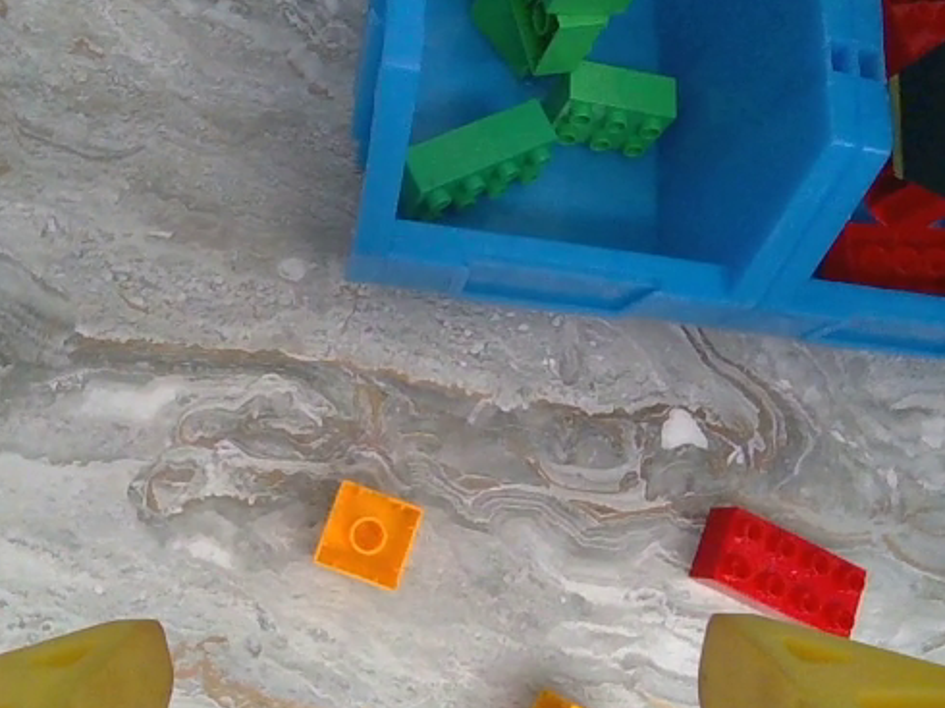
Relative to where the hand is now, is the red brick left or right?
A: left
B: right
B
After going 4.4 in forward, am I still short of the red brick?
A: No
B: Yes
B
